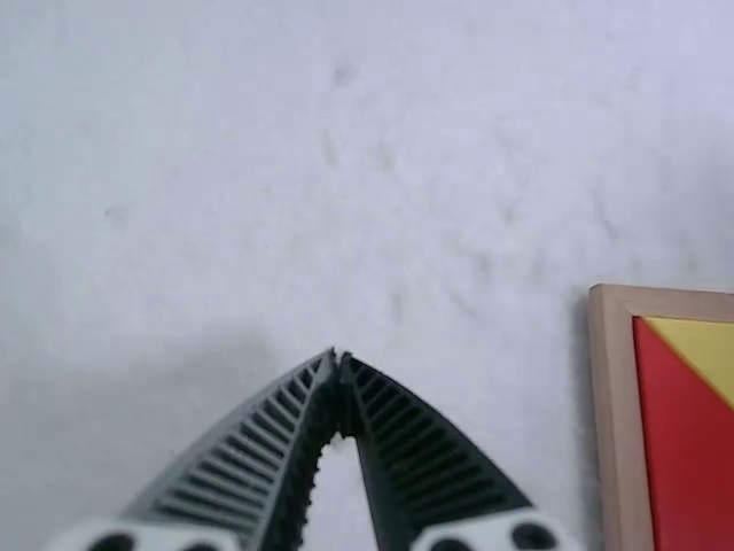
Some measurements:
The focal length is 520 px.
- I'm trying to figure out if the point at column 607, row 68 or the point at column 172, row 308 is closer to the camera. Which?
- The point at column 172, row 308.
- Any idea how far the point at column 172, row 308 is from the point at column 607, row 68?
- About 15.7 cm.
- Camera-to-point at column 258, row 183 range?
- About 15.3 cm.
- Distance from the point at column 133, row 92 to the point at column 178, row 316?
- About 7.0 cm.
